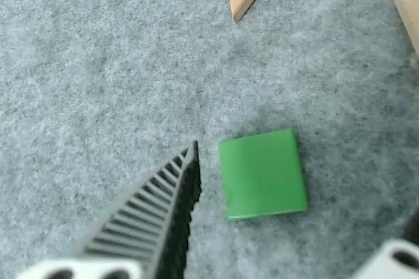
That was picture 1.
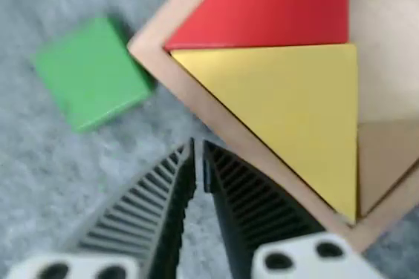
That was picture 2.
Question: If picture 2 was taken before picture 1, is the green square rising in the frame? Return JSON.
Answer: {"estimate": "no"}

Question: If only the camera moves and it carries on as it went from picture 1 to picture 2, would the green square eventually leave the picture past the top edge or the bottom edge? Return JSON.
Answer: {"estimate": "the top edge"}

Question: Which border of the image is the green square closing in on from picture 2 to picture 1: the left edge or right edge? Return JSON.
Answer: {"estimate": "right edge"}

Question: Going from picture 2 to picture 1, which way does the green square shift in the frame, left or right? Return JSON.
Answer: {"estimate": "right"}

